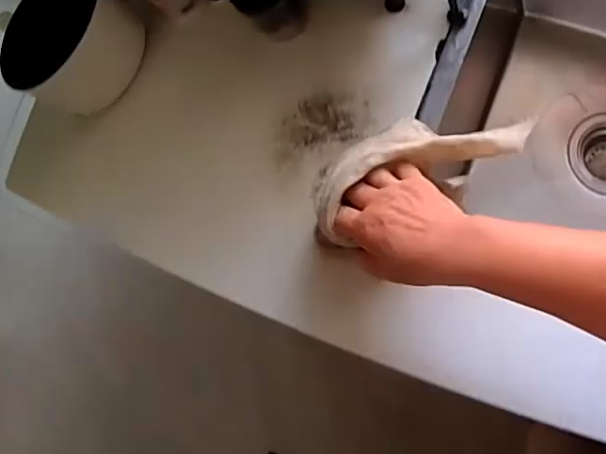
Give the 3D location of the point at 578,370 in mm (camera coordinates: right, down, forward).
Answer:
(234, 127, 449)

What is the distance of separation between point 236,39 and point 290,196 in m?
0.21

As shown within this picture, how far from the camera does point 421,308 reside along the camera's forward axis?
51.6 centimetres

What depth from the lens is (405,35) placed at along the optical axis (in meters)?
0.60

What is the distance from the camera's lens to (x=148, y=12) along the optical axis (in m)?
0.72

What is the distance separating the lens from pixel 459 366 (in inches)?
19.75

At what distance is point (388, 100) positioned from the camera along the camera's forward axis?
0.59 meters

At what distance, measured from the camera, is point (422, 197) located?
44.8cm

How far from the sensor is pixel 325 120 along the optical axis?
61.3cm

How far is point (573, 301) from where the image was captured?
348 mm

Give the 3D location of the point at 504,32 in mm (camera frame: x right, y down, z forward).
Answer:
(251, -256, 686)

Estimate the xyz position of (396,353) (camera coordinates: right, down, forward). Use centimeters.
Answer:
(8.6, 11.9, 53.1)

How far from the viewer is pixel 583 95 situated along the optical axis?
700mm
